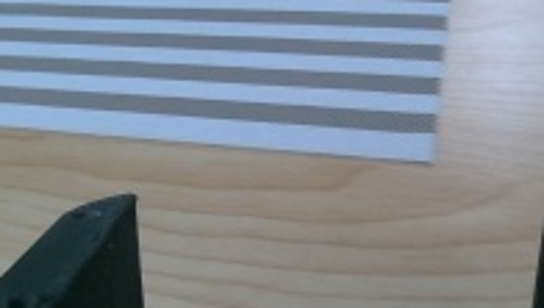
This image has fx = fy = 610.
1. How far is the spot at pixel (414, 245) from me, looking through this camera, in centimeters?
Maybe 19.0 centimeters.
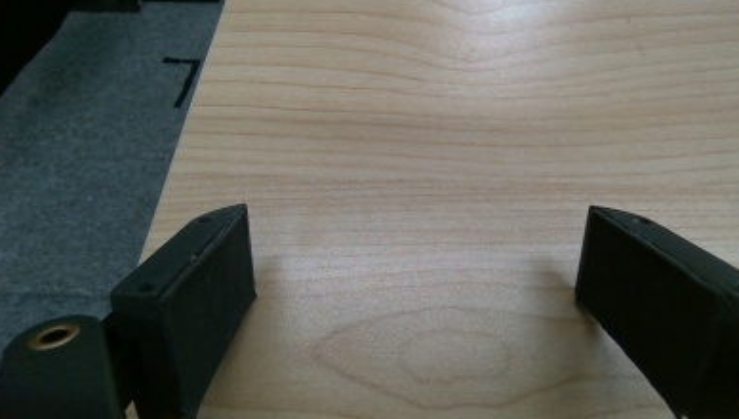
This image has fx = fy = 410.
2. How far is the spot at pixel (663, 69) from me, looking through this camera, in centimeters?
Maybe 13.5 centimeters.
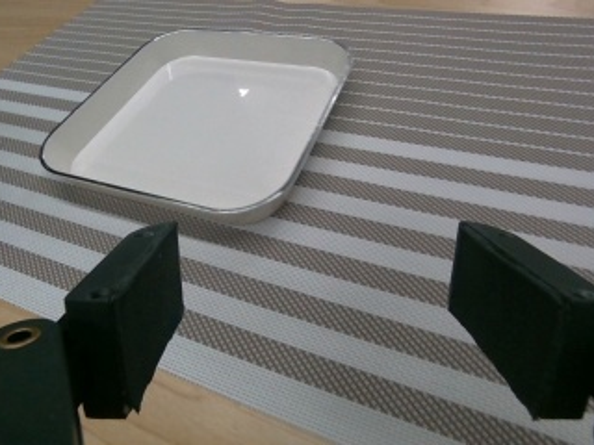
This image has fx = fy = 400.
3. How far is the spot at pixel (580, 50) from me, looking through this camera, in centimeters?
Maybe 25.2 centimeters.
